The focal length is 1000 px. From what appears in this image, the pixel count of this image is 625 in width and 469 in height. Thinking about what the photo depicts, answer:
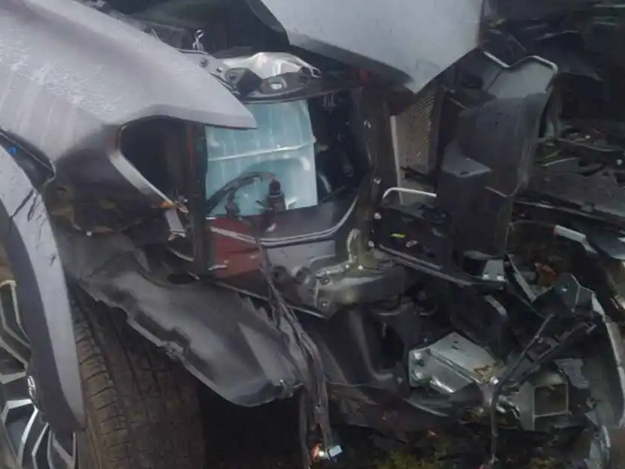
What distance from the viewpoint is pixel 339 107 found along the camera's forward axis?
2.08 m

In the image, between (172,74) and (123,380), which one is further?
(123,380)

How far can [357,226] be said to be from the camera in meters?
2.05

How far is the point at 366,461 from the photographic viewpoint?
8.59ft

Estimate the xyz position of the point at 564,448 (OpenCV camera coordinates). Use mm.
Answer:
(466, 397, 1992)

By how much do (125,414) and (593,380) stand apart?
947 mm

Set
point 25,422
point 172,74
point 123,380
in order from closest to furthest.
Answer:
point 172,74 < point 123,380 < point 25,422

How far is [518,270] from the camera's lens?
2137mm

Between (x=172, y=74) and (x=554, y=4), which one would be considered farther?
(x=554, y=4)

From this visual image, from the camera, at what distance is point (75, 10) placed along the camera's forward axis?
6.69 feet

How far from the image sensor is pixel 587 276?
7.56 feet

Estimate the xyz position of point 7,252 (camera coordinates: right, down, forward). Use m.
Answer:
(-0.64, 0.04, 2.07)

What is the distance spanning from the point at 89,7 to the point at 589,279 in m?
1.24

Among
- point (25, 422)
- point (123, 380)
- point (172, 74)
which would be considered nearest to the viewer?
point (172, 74)

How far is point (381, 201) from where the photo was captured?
2066mm

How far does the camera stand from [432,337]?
2.02 metres

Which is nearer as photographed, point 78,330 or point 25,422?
point 78,330

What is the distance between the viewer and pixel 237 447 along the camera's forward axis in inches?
107

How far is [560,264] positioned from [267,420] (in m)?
0.97

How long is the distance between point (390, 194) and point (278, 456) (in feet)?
3.11

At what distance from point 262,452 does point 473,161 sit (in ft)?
3.55

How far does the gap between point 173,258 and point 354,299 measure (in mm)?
361

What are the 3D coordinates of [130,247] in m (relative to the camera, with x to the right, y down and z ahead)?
(-0.36, 0.03, 1.99)
